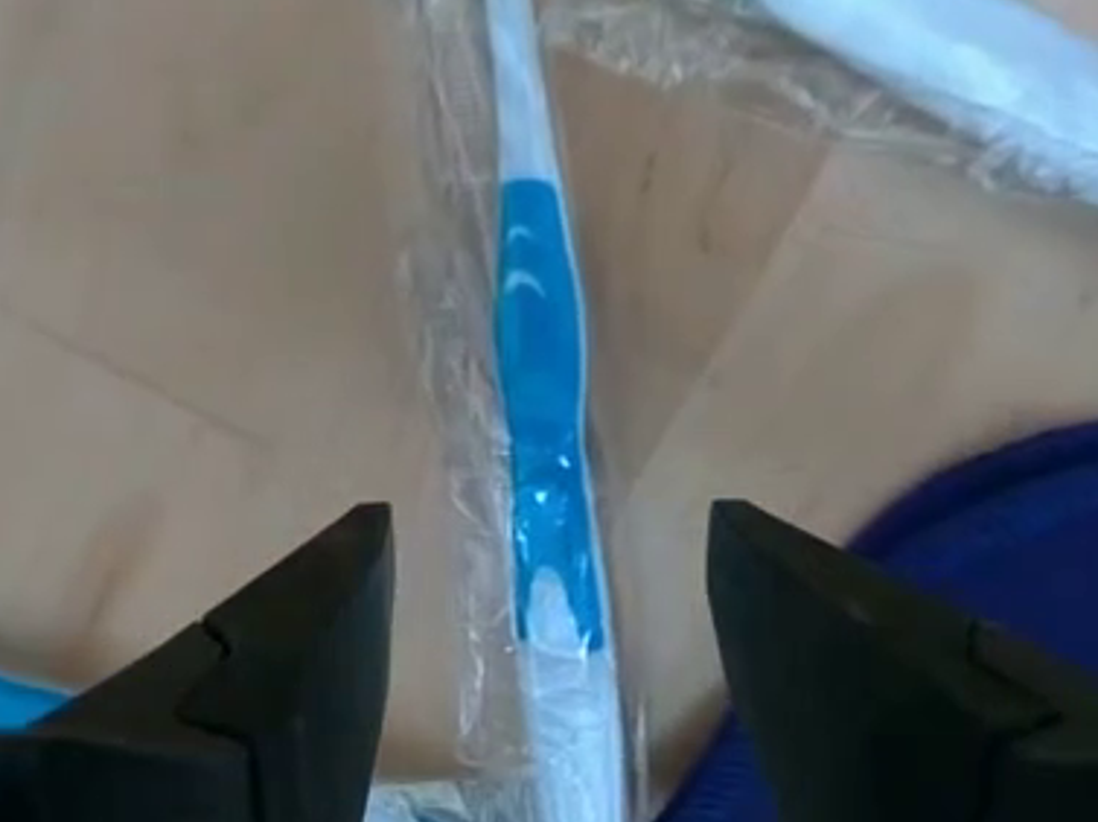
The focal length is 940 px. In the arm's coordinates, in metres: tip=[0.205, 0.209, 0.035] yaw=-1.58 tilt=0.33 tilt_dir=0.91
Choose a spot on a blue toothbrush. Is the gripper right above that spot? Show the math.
Blue toothbrush: pixel (525, 403)
Where the gripper would land: (565, 502)
Offset right in the image ≈ -0.005 m
Offset up in the image ≈ 0.013 m
Image right, in the arm's axes = (cos(yaw), sin(yaw)) = (cos(-1.58), sin(-1.58)) = (-0.009, -1.000)
Image up, in the arm's axes = (-sin(yaw), cos(yaw)) = (1.000, -0.009)
Move = offset right × image right + offset up × image up = -0.005 × (-0.009, -1.000) + 0.013 × (1.000, -0.009) = (0.013, 0.005) m
New position = tip + move = (0.205, 0.209) + (0.013, 0.005) = (0.218, 0.214) m
Length of the move = √(0.013² + 0.005²) = 0.014 m
Lined up (within 0.02 m)? 0.014 < 0.02, so yes
